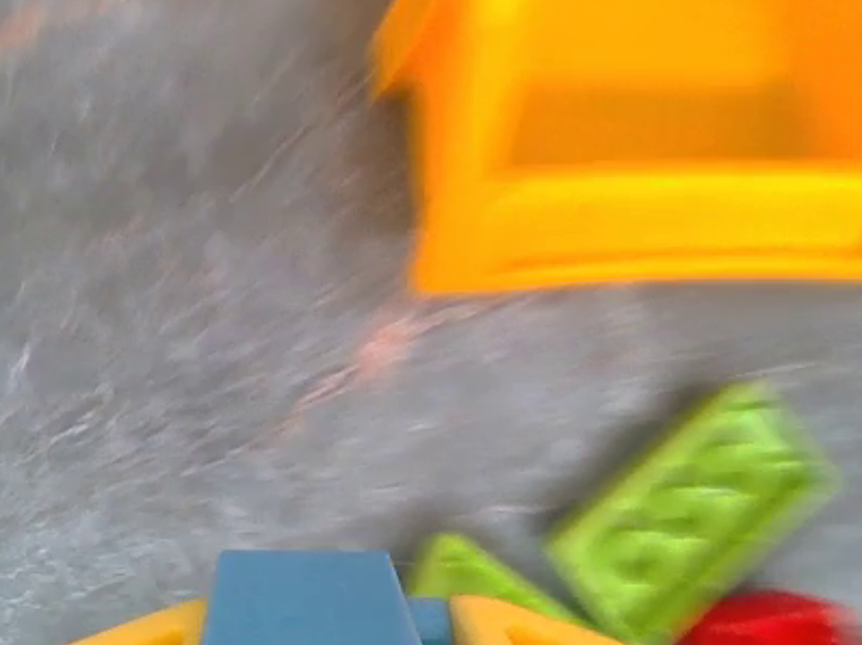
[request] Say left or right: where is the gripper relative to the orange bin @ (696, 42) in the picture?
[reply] Left.
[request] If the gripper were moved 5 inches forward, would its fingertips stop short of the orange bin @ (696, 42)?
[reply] Yes.
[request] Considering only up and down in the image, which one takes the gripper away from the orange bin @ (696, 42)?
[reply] Down.
